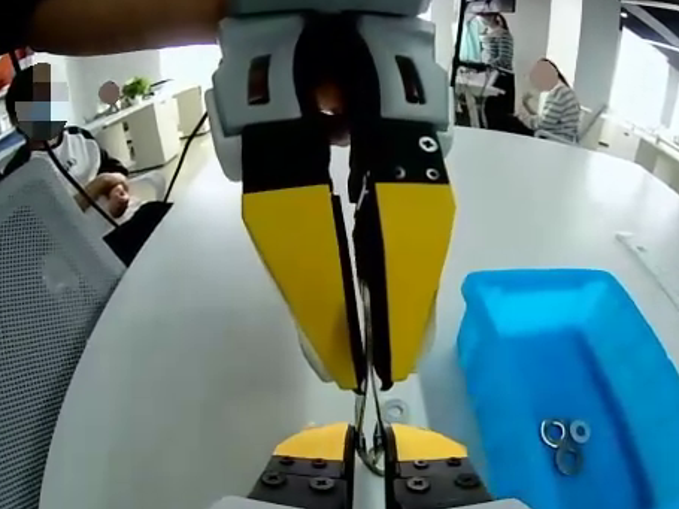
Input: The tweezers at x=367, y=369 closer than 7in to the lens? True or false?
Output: true
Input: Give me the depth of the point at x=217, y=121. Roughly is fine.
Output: about 3in
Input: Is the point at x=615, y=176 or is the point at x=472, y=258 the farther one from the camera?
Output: the point at x=615, y=176
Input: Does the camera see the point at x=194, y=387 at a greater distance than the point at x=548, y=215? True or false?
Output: false
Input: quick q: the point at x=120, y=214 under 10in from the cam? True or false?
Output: false
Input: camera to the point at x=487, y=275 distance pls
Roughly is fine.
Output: about 6in
